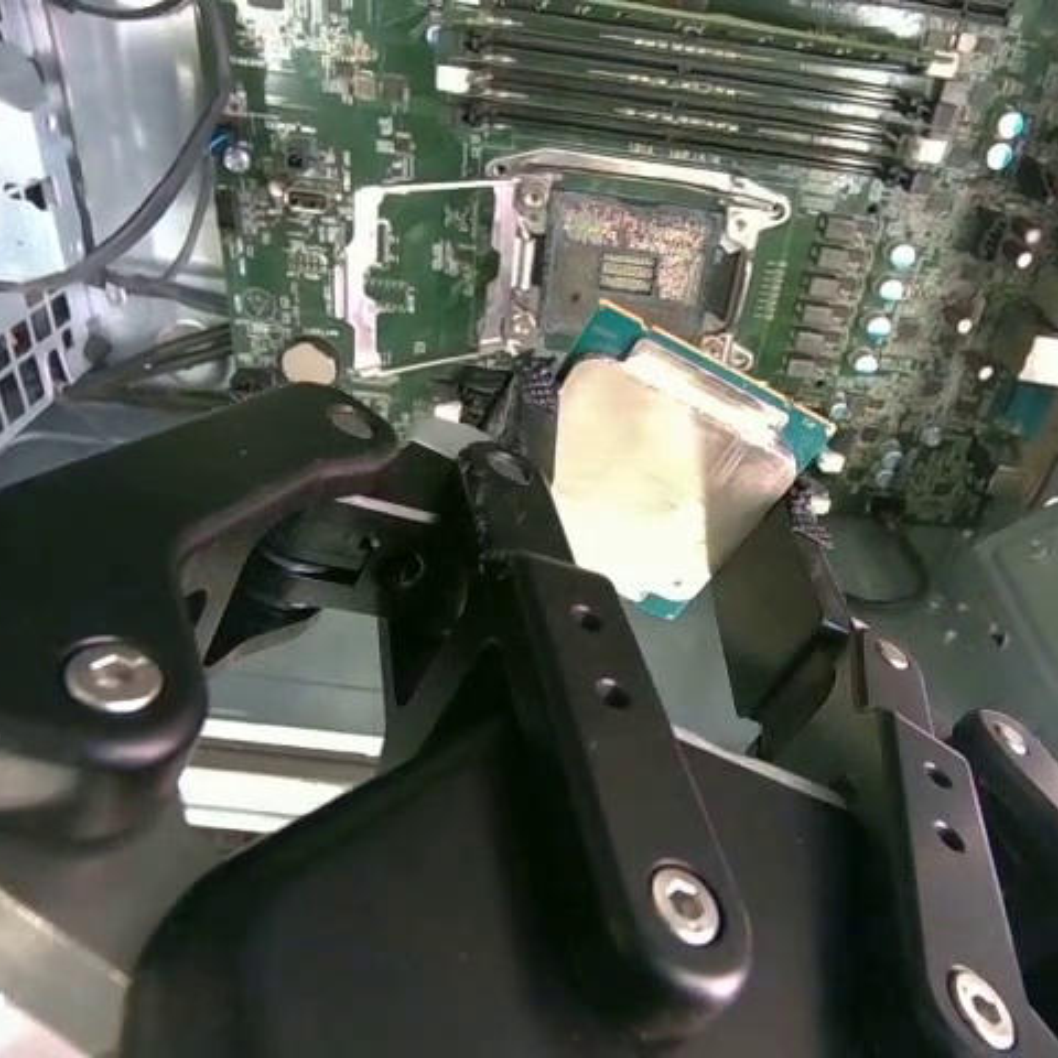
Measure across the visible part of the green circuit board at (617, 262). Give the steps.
True size ≈ 29.0 cm
Opposite edges: (225, 262), (1054, 262)
Size in the image = 1054 - 225 = 829 px
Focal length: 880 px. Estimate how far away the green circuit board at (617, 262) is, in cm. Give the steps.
Distance from the camera = focal length × true size / size in the image = 880 × 29.0 / 829 = 30.8 cm
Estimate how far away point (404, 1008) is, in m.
0.05
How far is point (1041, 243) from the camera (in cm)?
29.6
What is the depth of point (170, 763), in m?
0.06
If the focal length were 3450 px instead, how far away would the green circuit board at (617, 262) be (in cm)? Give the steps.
Distance from the camera = focal length × true size / size in the image = 3450 × 29.0 / 829 = 120.7 cm
